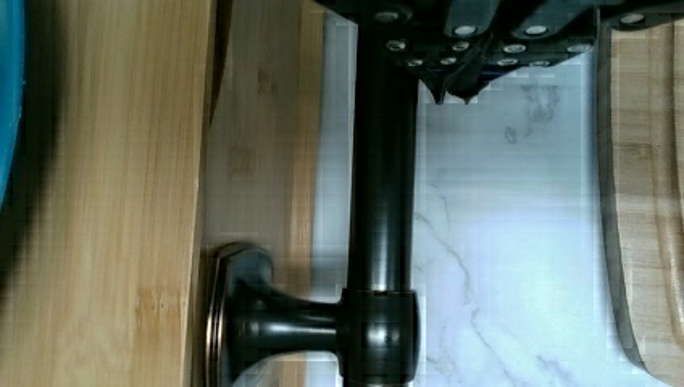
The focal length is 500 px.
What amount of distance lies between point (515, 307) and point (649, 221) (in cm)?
6.4

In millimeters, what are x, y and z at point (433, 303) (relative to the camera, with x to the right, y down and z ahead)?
(37, 52, 223)

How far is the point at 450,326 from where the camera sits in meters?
0.22

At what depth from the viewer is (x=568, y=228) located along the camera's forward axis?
0.21 metres

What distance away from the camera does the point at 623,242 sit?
20.5 centimetres

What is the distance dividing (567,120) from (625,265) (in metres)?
0.07

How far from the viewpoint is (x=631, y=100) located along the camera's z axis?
0.21 m

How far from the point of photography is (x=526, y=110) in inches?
8.58

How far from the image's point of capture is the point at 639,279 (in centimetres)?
20.3

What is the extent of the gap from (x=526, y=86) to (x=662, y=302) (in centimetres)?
10.4

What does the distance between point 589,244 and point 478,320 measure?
0.06m

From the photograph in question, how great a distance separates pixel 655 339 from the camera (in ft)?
0.66

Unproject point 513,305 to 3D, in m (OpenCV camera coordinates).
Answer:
(0.071, 0.051, 0.215)

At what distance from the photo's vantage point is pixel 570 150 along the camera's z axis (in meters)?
0.21

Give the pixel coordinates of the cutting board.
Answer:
(649, 202)
